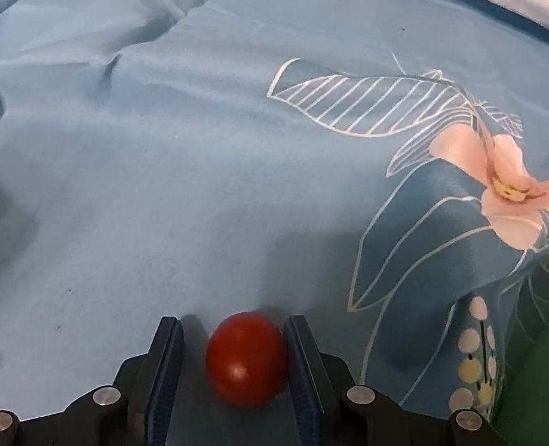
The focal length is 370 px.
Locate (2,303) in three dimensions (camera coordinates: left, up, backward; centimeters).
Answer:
(11.3, -3.4, -12.1)

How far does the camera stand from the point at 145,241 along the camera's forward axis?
143 millimetres

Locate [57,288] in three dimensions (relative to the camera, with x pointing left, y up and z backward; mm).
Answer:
(87, -26, -128)

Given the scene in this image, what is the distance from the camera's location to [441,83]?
6.43 inches

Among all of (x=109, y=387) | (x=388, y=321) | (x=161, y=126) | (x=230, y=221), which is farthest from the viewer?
(x=161, y=126)

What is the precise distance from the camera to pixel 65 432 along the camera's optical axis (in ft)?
0.186

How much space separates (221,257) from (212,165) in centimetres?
4.6

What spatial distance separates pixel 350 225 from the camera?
0.498 ft

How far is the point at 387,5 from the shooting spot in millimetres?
292

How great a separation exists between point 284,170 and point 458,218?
7.7 centimetres

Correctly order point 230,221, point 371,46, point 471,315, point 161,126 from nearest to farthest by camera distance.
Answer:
1. point 471,315
2. point 230,221
3. point 161,126
4. point 371,46

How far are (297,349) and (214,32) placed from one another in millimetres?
203

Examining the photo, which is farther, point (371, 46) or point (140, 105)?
point (371, 46)

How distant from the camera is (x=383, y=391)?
0.115 meters

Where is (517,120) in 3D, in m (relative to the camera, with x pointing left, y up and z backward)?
(-0.158, 0.066, -0.194)

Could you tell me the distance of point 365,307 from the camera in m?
0.135

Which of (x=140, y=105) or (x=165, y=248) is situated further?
(x=140, y=105)

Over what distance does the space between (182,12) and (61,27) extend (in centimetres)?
8.8

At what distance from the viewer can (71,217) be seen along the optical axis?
5.75 inches

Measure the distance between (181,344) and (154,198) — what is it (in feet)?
0.225

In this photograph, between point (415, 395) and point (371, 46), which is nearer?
point (415, 395)

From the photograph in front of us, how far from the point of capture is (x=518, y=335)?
0.126 m

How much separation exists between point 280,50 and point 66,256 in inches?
6.59
